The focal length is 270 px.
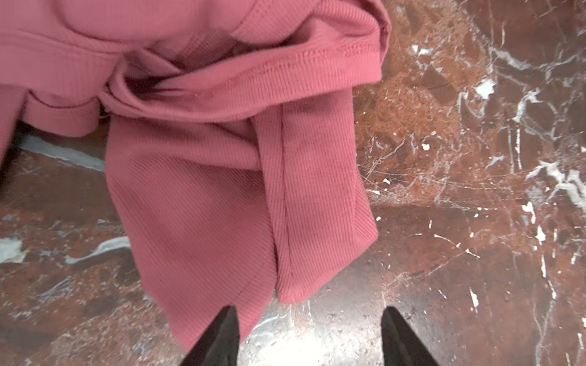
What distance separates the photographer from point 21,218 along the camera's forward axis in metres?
0.155

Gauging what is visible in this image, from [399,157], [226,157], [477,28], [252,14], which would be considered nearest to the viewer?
[252,14]

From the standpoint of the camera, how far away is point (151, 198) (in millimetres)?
150

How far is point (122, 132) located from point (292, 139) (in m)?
0.090

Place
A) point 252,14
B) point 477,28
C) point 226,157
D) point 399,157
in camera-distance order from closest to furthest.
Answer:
point 252,14
point 226,157
point 399,157
point 477,28

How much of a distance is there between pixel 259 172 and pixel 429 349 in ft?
0.554

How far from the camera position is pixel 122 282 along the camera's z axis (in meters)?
0.162

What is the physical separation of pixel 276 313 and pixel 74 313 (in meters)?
0.107

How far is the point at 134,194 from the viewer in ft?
0.495

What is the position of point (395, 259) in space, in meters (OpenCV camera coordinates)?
(0.074, 0.050, 0.193)

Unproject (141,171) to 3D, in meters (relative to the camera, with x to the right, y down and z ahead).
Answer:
(-0.078, -0.006, 0.149)

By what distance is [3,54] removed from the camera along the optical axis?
11.4 cm

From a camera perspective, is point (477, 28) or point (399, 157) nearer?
point (399, 157)

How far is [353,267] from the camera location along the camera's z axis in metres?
0.187

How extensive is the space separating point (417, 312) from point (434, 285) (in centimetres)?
2.2

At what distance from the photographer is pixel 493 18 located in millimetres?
221

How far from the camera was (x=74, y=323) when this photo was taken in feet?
0.514

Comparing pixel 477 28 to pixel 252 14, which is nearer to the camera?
pixel 252 14

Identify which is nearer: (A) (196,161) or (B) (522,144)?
(A) (196,161)

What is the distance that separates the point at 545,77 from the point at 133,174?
33.5 centimetres

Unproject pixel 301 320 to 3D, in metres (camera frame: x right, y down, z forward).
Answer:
(0.006, 0.081, 0.179)

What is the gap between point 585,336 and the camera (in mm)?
222

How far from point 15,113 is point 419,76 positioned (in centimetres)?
24.3
